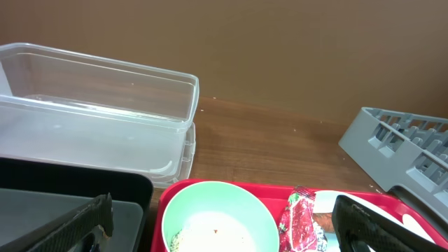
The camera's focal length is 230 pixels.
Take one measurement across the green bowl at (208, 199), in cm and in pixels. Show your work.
True span ≈ 11.6 cm
Opposite edges: (163, 216), (271, 216)
Span in the image = 271 − 163 = 108 px
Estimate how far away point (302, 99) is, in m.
0.637
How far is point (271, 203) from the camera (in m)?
0.330
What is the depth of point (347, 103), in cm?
65.4
